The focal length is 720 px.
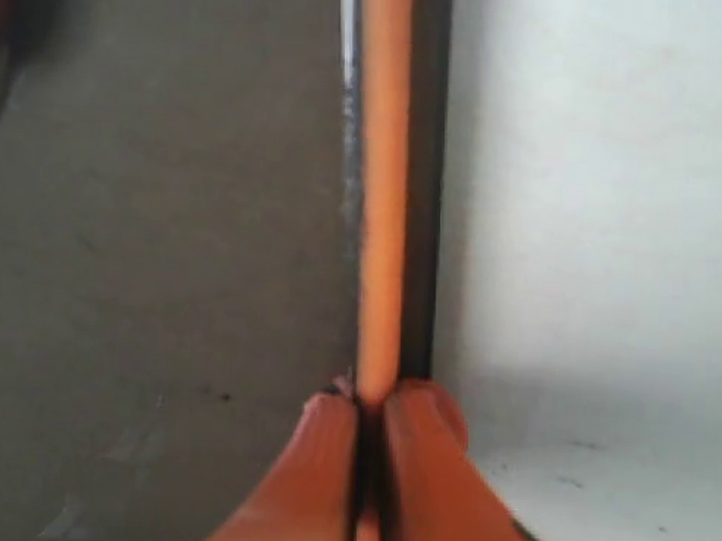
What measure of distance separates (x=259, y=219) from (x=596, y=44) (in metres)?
0.058

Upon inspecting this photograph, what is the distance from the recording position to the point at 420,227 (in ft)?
0.378

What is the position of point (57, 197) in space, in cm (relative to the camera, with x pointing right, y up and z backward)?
(-4.9, 1.2, -11.9)

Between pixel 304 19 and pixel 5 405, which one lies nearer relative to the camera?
pixel 304 19

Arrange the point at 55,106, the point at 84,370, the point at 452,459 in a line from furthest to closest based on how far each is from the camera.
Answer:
the point at 84,370
the point at 55,106
the point at 452,459

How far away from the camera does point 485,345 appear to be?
126 millimetres

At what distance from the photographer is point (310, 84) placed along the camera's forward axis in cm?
10.8

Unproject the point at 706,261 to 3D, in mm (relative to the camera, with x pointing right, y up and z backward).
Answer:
(56, 1, -116)

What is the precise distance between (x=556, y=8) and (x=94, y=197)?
0.253 feet

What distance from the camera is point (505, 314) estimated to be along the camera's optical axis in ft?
0.404

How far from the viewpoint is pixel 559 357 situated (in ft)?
0.413

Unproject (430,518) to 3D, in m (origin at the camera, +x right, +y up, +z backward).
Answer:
(0.008, -0.027, -0.079)

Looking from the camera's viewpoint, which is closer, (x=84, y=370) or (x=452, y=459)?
(x=452, y=459)

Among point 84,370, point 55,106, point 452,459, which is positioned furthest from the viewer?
point 84,370

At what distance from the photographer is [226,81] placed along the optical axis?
109mm

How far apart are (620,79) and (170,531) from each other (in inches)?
4.69

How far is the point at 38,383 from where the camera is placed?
13.5 cm

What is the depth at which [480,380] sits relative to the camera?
12.9 centimetres

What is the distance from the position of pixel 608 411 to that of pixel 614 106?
0.181 feet

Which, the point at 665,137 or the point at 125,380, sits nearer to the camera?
the point at 665,137

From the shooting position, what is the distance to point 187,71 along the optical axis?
10.9 cm

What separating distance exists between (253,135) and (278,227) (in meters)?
0.016
